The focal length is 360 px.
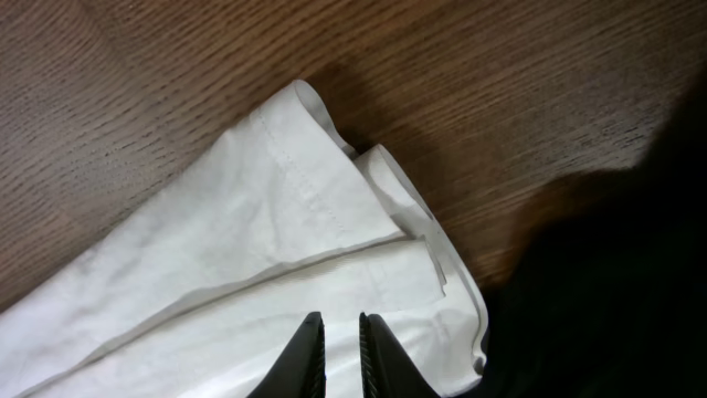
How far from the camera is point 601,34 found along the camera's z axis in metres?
0.129

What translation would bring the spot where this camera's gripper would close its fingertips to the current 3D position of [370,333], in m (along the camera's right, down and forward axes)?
(0.005, -0.005, -0.016)

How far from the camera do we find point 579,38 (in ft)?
0.425

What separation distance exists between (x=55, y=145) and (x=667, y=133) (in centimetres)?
25.8

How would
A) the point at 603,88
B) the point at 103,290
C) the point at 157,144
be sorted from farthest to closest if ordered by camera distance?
the point at 103,290 → the point at 157,144 → the point at 603,88

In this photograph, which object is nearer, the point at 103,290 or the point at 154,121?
the point at 154,121

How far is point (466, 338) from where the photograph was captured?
0.555 feet

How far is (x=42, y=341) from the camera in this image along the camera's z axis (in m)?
0.196

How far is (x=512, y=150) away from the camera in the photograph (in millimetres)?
147

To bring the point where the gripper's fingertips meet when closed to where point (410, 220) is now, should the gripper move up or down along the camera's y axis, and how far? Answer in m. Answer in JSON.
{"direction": "up", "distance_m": 0.026}

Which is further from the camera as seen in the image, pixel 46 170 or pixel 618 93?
pixel 46 170

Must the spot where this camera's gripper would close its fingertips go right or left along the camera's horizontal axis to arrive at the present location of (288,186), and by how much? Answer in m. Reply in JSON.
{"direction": "left", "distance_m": 0.024}

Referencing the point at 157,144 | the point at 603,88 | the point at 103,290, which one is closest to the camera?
the point at 603,88

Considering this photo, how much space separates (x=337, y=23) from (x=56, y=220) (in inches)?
6.45

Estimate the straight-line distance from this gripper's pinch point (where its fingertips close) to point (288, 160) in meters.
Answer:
0.070

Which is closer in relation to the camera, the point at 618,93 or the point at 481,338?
the point at 618,93

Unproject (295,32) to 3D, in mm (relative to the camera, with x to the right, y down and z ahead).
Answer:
(-21, -62, 135)

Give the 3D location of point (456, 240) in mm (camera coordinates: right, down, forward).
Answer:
(49, 20, 164)

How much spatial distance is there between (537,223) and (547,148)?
34mm

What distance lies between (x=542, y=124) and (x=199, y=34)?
0.457 feet

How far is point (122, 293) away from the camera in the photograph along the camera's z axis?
0.584ft

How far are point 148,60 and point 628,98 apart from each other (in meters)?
0.189

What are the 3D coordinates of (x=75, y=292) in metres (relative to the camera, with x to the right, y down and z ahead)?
(-0.141, 0.048, 0.182)

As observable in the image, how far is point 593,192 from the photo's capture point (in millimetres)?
152

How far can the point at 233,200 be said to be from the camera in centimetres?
15.2

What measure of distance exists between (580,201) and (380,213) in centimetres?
8.8

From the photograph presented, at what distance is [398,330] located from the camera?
18.0cm
